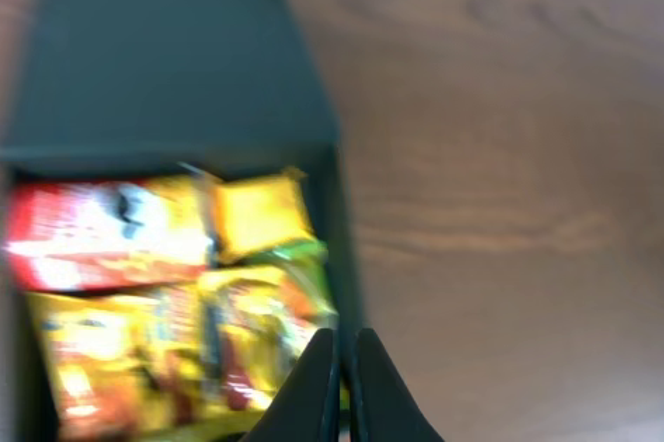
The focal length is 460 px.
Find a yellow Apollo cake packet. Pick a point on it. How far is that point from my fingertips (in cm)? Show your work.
Where the fingertips would meet: at (338, 351), depth ≈ 9.5 cm
Yellow Apollo cake packet: at (260, 205), depth ≈ 33.0 cm
Ahead = object depth - fingertip depth = 33.0 - 9.5 = 23.5 cm
Right of the fingertips ≈ -5.9 cm
Down from the fingertips ≈ -2.3 cm
Straight-line distance = sqrt(ahead^2 + right^2 + down^2) = sqrt(23.5^2 + (-5.9)^2 + (-2.3)^2) = 24.3 cm
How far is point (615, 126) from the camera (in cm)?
51.3
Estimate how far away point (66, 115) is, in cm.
26.5
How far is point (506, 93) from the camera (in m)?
0.473
